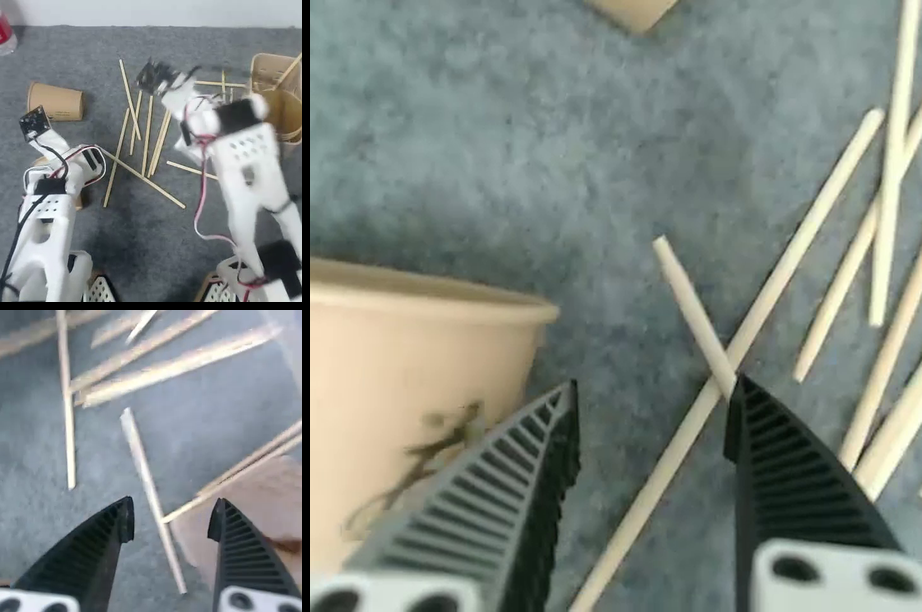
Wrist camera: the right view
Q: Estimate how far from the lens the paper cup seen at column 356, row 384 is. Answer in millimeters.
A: 105
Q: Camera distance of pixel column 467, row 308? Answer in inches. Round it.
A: 4
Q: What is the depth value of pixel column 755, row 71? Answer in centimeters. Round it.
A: 18
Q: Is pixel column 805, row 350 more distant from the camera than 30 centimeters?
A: no
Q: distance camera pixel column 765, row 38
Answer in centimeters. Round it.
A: 18
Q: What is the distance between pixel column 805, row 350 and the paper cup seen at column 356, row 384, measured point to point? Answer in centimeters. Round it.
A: 13
